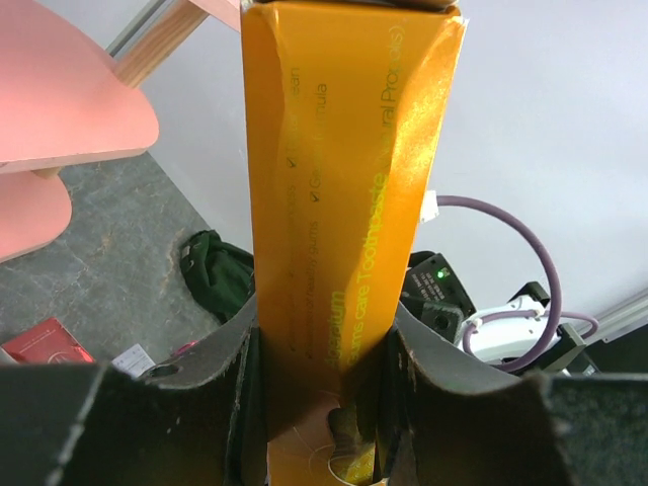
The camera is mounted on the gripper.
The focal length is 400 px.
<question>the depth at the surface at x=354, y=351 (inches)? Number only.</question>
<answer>4.0</answer>
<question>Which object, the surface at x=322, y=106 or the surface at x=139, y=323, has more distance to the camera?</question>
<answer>surface at x=139, y=323</answer>
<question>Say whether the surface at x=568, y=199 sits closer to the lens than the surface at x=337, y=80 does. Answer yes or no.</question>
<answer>No</answer>
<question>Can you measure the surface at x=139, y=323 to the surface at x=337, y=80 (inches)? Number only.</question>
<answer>20.9</answer>
